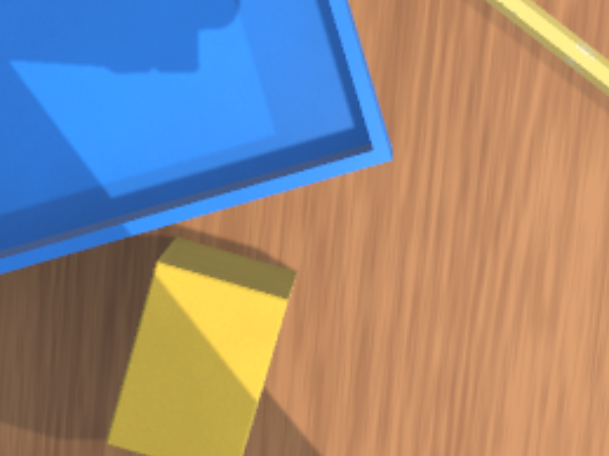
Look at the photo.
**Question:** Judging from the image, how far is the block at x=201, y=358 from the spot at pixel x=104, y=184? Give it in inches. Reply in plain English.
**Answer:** Around 2.2 inches, point to point.

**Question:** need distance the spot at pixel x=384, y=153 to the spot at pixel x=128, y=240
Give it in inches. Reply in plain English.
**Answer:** It comes to 3.0 inches.

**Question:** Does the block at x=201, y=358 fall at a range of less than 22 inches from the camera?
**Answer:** Yes

